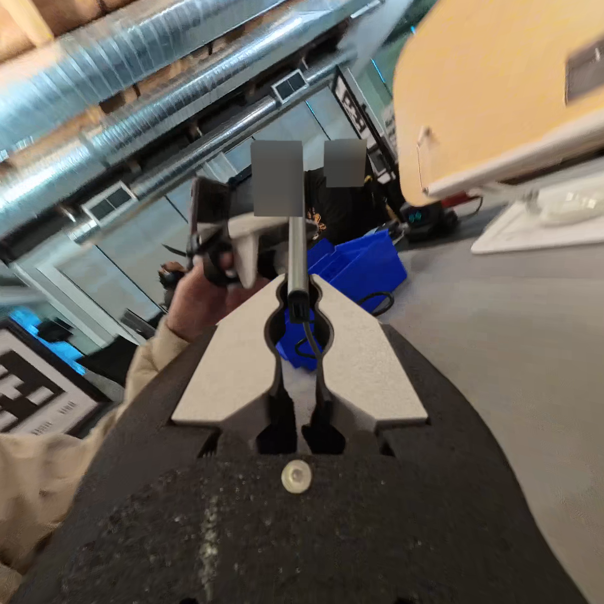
How far apart, point to point, are the surface at (35, 272) and the surface at (147, 146)? No need to be exact. Tell me briefly. -> Estimated: 2.75 m.
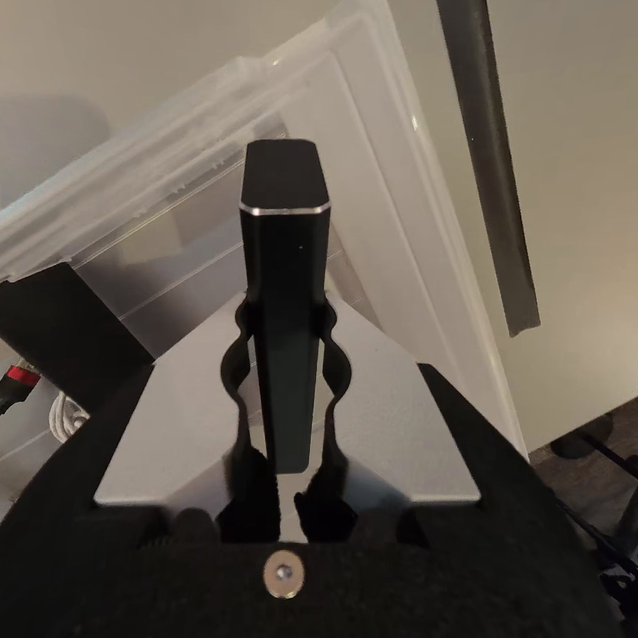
How far apart, point to point, are the surface at (446, 218) and the surface at (109, 143)? No need to be exact. Tell me briefly. -> Estimated: 0.09 m.
